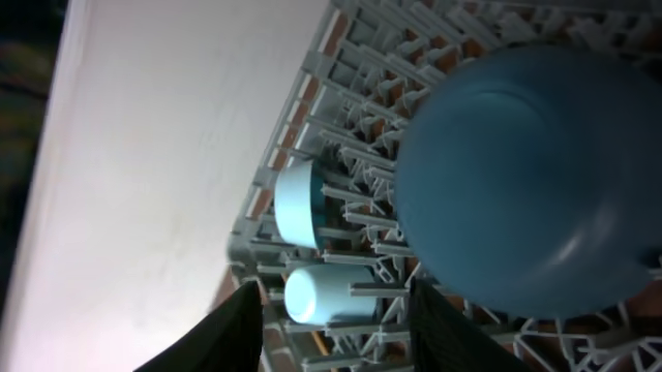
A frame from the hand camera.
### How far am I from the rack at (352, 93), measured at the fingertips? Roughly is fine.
The distance separating the rack at (352, 93) from the fingertips is 42 centimetres.

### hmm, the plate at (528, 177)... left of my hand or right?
To grasp the plate at (528, 177), the jaws have to slide right.

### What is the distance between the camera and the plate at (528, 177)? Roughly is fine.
In camera coordinates, the plate at (528, 177) has a depth of 21 centimetres.

